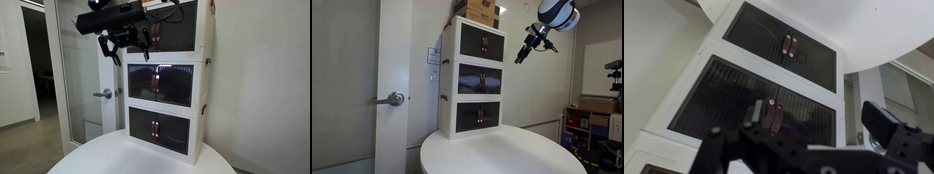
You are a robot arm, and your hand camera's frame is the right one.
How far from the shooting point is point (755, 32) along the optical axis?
1.867 ft

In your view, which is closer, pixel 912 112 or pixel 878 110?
pixel 878 110

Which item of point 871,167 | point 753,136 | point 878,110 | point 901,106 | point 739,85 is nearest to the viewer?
point 871,167

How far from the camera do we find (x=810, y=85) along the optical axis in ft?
1.794

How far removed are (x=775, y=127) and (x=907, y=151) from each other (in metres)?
0.350

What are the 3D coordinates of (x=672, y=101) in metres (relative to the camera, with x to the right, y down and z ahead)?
(-0.213, 0.028, 0.355)

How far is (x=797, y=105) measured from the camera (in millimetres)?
499

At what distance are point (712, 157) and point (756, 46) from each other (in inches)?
18.97

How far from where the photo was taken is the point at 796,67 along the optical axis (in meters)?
0.567

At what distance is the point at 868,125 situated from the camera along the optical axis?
0.492 ft

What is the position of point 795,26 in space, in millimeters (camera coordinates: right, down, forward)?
(64, -227, 668)

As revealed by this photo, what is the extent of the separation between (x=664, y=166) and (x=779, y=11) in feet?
1.938

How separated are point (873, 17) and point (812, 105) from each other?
37.9 cm

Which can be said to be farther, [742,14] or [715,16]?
[715,16]

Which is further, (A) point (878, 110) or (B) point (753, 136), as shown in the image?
(A) point (878, 110)

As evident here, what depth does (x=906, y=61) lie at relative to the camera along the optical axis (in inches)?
51.83

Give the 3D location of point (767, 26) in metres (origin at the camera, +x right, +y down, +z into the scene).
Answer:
(-0.038, -0.208, 0.608)

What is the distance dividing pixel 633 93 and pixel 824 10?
30.44 inches

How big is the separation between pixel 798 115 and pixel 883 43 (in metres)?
0.469

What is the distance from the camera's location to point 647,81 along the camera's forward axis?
0.718 m

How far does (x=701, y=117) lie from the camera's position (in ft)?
1.217

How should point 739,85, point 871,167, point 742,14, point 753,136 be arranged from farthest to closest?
point 742,14 → point 739,85 → point 753,136 → point 871,167

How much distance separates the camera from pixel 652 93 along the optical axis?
2.323 feet
